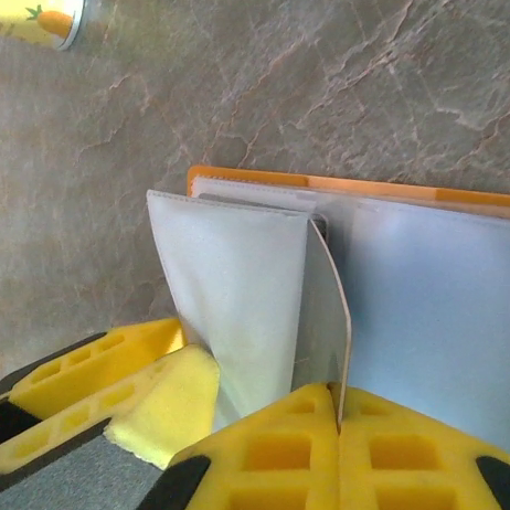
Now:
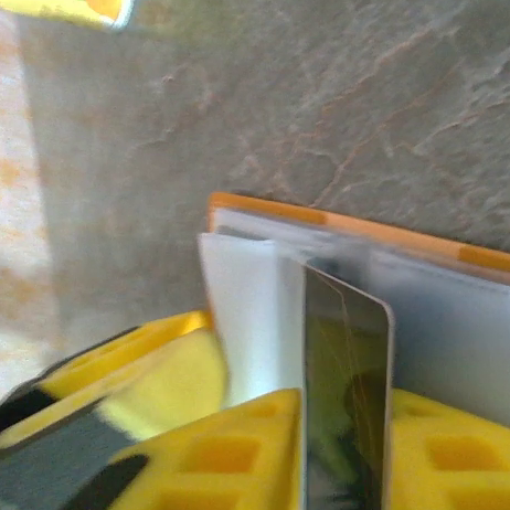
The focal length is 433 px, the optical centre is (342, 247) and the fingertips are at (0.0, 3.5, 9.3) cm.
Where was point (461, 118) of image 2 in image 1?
[324, 100]
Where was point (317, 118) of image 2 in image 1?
[232, 110]
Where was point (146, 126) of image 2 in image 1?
[93, 130]
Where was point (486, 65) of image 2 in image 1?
[336, 63]
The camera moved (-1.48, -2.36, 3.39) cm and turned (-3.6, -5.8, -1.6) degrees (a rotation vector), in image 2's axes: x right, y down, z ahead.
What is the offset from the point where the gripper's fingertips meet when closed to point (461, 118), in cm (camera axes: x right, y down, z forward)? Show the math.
Same point in image 1: (324, 100)
Lens distortion: small
Corrected for the turn = (324, 100) rotated by (3.6, 5.8, 1.6) degrees = (373, 69)
Parallax in x = 373 - 461 = -88 px
Pixels from centre = 373 - 342 = 31 px
Depth = (focal length × move right - pixels from centre × move ahead) / parallax = (433 × (-1.48) - 31 × 3.39) / (-88) = (-640.84 - 105.09) / (-88) = -745.93 / (-88) = 8.5 cm
Right of the camera = (x - centre x) × depth / focal length = (461 - 342) × 8.5 / 433 = 2.3 cm
Down from the camera = (y - centre y) × depth / focal length = (118 - 247) × 8.5 / 433 = -2.5 cm
From the fingertips = (right, down, depth) - fingertips = (2.3, -2.5, 8.5) - (0.0, 3.5, 9.3) = (2.3, -6.0, -0.8) cm
Would the fingertips close on that exact spot? no
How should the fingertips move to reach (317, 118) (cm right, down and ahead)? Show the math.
Same point in image 1: (232, 110)
Lens distortion: small
Corrected for the turn = (232, 110) rotated by (3.6, 5.8, 1.6) degrees = (280, 80)
Parallax in y = 80 - 118 = -38 px
Pixels from centre = 80 - 247 = -167 px
Depth = (focal length × move down - pixels from centre × move ahead) / parallax = (433 × (-2.36) - (-167) × 3.39) / (-38) = (-1021.88 - (-566.13)) / (-38) = -455.75 / (-38) = 12.0 cm
Right of the camera = (x - centre x) × depth / focal length = (317 - 342) × 12.0 / 433 = -0.7 cm
Down from the camera = (y - centre y) × depth / focal length = (118 - 247) × 12.0 / 433 = -3.6 cm
From the fingertips = (right, down, depth) - fingertips = (-0.7, -3.6, 12.0) - (0.0, 3.5, 9.3) = (-0.7, -7.1, 2.7) cm
Would the fingertips close on that exact spot? no
